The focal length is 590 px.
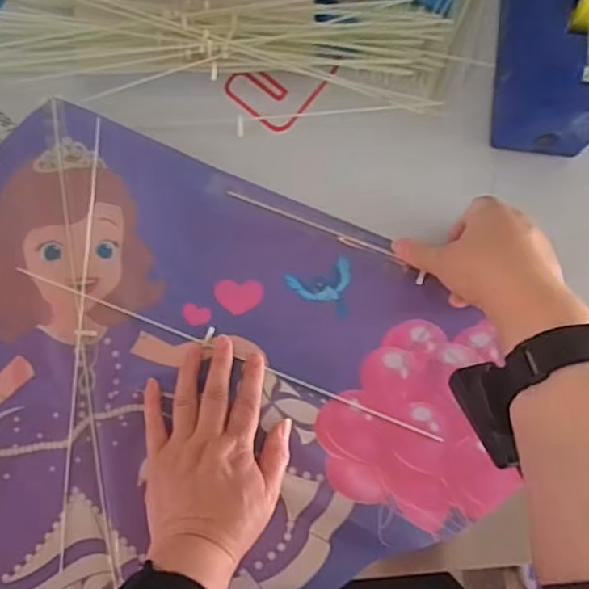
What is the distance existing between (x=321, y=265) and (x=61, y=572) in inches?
12.41

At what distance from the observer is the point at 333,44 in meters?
0.52

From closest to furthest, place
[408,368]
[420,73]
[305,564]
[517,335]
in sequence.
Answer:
1. [517,335]
2. [305,564]
3. [408,368]
4. [420,73]

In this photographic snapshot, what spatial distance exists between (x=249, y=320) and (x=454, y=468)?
195mm

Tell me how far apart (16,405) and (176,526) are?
0.528ft

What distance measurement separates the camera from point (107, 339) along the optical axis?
45.2 cm

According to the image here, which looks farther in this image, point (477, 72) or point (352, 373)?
point (477, 72)

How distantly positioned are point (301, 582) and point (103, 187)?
1.145 ft

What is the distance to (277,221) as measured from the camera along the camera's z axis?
49.8cm

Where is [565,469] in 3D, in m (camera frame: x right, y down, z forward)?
(0.137, 0.093, 0.328)

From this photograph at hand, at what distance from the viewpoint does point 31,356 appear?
0.45 m

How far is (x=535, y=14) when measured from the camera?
497 millimetres

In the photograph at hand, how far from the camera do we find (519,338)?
380 mm

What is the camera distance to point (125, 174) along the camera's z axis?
48.1 centimetres

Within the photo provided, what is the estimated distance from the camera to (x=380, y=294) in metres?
0.50

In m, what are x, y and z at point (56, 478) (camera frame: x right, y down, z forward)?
(-0.184, 0.143, 0.425)

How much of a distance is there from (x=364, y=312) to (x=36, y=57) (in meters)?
0.35

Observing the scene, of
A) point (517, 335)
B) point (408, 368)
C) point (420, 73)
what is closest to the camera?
point (517, 335)

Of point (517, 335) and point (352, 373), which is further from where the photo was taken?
point (352, 373)

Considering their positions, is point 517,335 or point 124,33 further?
point 124,33

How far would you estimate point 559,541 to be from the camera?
31.6 cm

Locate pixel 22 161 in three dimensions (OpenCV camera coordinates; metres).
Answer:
(-0.228, -0.111, 0.475)

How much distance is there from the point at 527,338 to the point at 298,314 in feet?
0.57
